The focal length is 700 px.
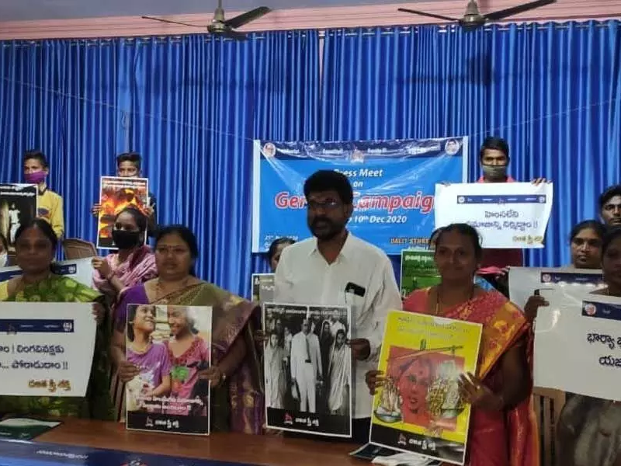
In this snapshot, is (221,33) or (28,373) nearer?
(28,373)

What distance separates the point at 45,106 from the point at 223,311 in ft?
18.1

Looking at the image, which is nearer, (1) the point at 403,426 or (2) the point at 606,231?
(1) the point at 403,426

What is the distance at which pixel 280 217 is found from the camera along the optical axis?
6.47 metres

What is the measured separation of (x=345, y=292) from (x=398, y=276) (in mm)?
3872

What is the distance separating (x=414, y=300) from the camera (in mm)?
2252

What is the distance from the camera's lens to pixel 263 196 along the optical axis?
6537 millimetres

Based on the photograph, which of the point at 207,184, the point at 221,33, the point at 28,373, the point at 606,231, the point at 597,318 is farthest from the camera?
the point at 207,184

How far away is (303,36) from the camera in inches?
259

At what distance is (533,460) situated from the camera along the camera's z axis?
6.64 feet

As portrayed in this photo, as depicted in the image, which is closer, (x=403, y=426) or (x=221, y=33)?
(x=403, y=426)

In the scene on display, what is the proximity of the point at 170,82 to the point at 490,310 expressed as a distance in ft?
17.9

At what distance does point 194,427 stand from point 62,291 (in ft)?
2.50

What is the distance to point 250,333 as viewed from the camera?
8.18 ft

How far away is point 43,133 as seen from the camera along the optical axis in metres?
7.18

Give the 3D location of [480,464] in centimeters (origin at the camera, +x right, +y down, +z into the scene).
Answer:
(49, 67, 200)

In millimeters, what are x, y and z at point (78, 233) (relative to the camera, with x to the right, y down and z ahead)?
(-2325, 4, 7027)

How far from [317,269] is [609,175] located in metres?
4.28

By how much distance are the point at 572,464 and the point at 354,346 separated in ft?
2.42

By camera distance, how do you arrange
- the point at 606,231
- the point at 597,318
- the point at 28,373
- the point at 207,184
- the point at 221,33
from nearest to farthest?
the point at 597,318 < the point at 28,373 < the point at 606,231 < the point at 221,33 < the point at 207,184

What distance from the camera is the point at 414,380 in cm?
208

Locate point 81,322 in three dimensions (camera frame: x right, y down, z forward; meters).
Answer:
(-0.82, 0.32, 2.50)

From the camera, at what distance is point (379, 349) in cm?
226
